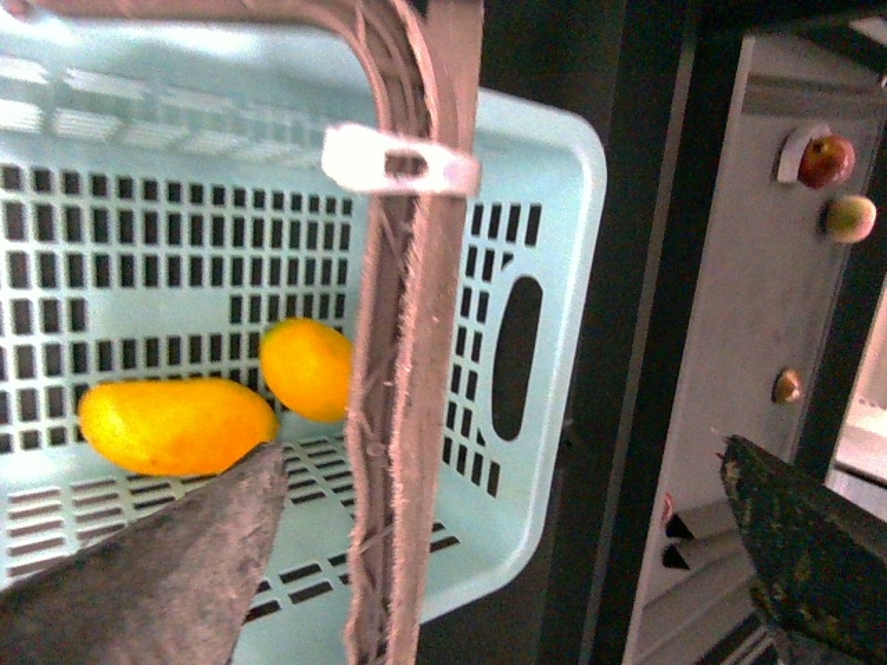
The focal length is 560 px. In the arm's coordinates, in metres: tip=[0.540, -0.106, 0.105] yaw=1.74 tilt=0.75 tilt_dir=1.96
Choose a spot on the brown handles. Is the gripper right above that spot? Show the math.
Brown handles: pixel (410, 360)
Going straight down, the gripper lands at: (417, 396)
Offset right in the image ≈ -0.003 m
Offset up in the image ≈ 0.009 m
Image right, in the arm's axes = (cos(yaw), sin(yaw)) = (cos(1.74), sin(1.74)) = (-0.168, 0.986)
Image up, in the arm's axes = (-sin(yaw), cos(yaw)) = (-0.986, -0.168)
Move = offset right × image right + offset up × image up = -0.003 × (-0.168, 0.986) + 0.009 × (-0.986, -0.168) = (-0.008, -0.004) m
Target = tip + move = (0.540, -0.106) + (-0.008, -0.004) = (0.532, -0.110) m
Distance to move = √((-0.008)² + (-0.004)²) = 0.009 m
Lined up (within 0.02 m)? 0.009 < 0.02, so yes
